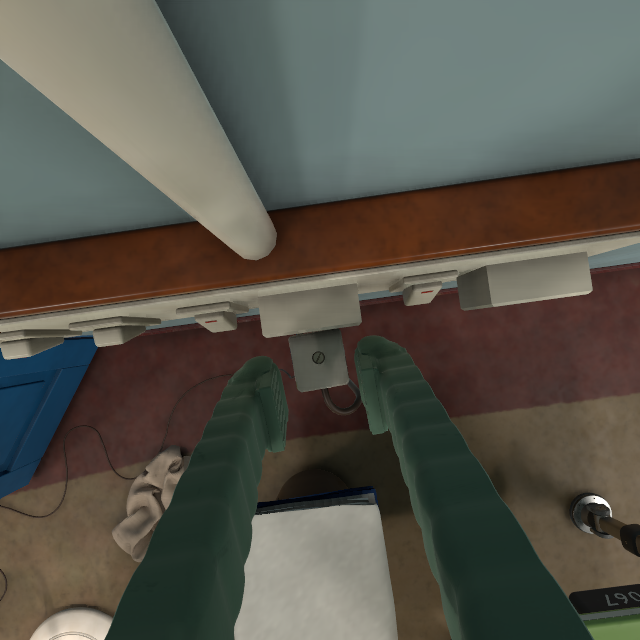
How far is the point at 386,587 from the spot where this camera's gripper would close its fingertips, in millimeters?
689

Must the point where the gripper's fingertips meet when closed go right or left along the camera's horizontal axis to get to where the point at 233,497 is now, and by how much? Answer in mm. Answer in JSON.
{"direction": "left", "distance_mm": 26}

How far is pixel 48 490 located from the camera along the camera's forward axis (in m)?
1.105

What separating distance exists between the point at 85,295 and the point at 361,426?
0.975m

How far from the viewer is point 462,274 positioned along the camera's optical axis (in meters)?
0.249

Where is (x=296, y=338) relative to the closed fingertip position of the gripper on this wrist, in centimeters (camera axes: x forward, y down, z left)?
(0.2, -2.5, 1.3)

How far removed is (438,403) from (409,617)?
1192mm

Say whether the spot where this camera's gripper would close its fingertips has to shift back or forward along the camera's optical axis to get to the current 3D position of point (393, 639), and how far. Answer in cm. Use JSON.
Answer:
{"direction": "forward", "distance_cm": 52.4}

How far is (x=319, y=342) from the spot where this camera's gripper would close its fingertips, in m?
0.023

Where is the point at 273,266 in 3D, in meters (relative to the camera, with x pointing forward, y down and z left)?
(0.180, -0.022, 0.020)

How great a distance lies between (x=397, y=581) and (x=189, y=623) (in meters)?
1.189

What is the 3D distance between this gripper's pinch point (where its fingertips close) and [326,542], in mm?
648

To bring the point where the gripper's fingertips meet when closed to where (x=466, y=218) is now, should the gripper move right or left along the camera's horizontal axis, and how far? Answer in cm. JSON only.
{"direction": "right", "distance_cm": 6.1}

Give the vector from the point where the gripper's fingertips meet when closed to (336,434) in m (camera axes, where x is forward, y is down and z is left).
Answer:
(0.862, 0.256, -0.041)

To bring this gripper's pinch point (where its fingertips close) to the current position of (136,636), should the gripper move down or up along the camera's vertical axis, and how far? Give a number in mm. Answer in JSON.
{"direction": "down", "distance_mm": 23}

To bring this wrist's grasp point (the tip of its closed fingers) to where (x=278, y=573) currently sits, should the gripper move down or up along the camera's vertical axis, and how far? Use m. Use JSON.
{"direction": "down", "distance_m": 0.418}

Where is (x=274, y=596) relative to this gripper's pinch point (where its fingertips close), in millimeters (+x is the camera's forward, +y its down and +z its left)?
(535, 458, 82)

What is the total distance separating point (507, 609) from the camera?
69 mm

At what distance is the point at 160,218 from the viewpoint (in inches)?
6.87

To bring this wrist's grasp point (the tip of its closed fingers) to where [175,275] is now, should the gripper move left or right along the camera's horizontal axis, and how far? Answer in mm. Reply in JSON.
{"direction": "left", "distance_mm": 62}
